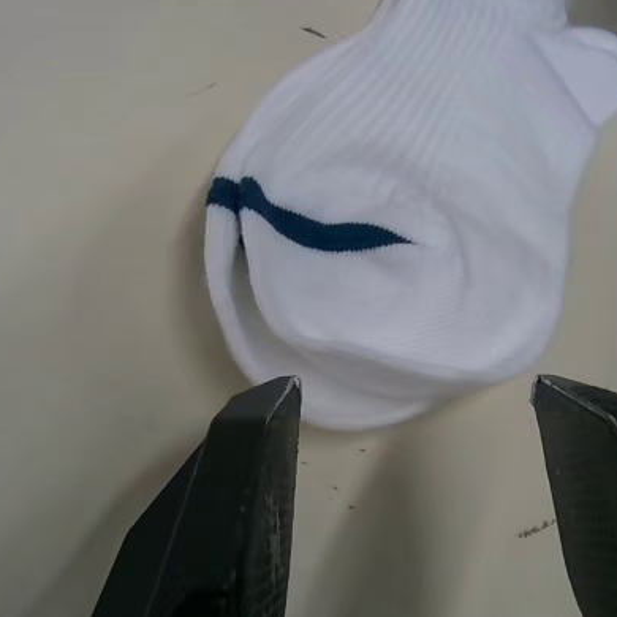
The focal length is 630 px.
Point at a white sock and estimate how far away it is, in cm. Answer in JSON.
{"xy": [391, 193], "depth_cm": 14.4}
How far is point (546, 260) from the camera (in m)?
0.165
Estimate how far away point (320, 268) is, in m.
0.124
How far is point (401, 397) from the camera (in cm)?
12.7
